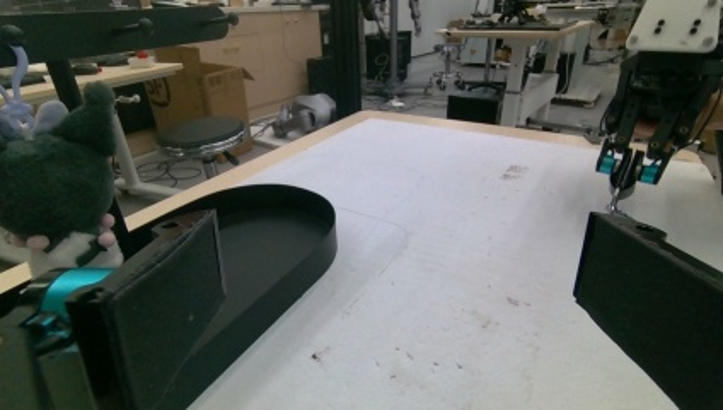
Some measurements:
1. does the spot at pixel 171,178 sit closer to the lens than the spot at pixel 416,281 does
no
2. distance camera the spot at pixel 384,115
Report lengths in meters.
0.79
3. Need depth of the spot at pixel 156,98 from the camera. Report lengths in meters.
2.24
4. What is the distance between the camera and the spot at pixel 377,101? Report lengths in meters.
3.52
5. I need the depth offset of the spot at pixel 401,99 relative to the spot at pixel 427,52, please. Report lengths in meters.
-1.05
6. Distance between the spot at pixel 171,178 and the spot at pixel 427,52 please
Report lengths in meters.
3.60
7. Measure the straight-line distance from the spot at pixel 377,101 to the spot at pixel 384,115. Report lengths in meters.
2.84
